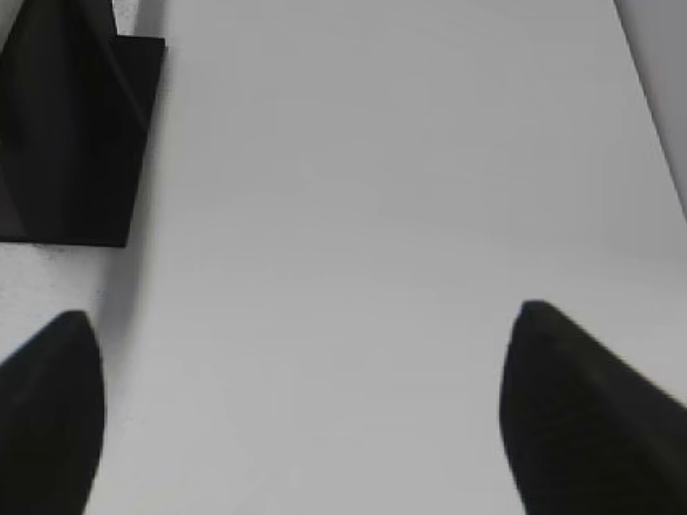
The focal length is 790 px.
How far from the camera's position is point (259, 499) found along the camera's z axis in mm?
345

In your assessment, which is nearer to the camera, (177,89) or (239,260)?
(239,260)

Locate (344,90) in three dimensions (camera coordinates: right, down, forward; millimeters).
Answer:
(1, -104, 484)

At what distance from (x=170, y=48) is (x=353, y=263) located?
192mm

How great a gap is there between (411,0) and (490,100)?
0.102 meters

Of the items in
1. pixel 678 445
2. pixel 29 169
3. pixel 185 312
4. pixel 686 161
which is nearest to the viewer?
pixel 678 445

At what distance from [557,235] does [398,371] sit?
12.5 cm

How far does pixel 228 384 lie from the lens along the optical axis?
37.2cm

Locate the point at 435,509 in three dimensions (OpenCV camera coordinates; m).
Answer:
(0.040, 0.108, 0.351)

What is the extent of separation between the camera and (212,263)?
16.01 inches

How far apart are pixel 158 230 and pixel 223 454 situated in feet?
0.415

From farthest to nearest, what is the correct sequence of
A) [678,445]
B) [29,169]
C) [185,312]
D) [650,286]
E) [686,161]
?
[686,161] > [650,286] > [185,312] > [29,169] > [678,445]

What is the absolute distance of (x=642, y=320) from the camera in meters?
0.414

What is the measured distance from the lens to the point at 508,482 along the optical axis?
1.186 feet

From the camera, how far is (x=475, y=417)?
0.376 metres

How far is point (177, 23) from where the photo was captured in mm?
502

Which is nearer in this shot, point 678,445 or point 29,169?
point 678,445

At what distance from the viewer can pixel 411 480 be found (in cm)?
35.7

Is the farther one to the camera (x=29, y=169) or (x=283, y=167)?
(x=283, y=167)

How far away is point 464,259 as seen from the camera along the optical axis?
0.423 m

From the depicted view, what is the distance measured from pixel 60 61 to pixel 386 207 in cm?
18.5

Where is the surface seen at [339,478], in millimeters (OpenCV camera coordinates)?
(-2, 97, 354)

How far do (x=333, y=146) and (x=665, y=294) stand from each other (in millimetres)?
196
